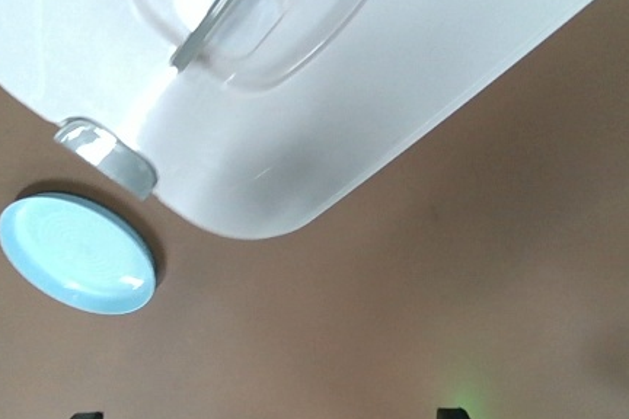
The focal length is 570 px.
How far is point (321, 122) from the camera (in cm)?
30.3
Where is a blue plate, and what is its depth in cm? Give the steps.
Position in the image: (74, 249)
Edge pixels: (2, 214), (153, 290)
Apparent span = √((153 - 2)² + (290 - 214)²) = 169 px
Actual span ≈ 18.6 cm
Distance from the camera = focal length × actual span / apparent span = 570 × 18.6 / 169 = 62.7 cm
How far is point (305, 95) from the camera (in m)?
0.29
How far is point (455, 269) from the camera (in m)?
0.57
